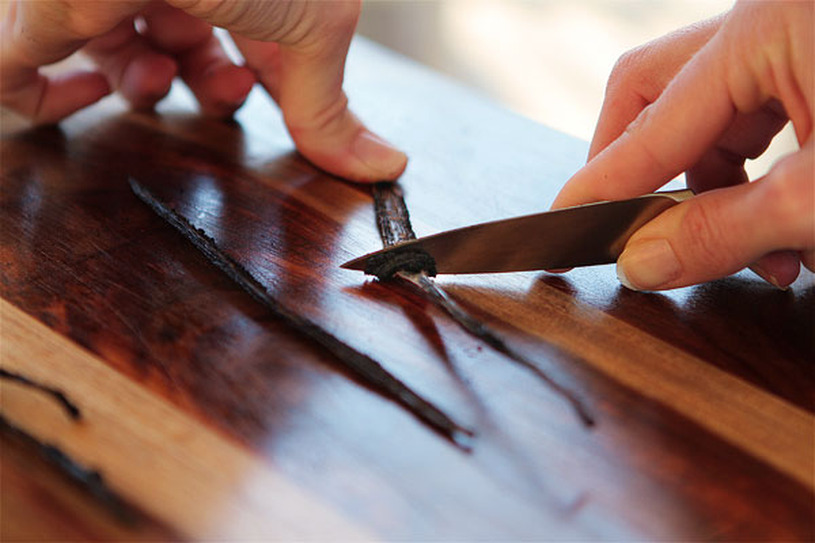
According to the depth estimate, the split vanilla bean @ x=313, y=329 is 257 mm from the camera.
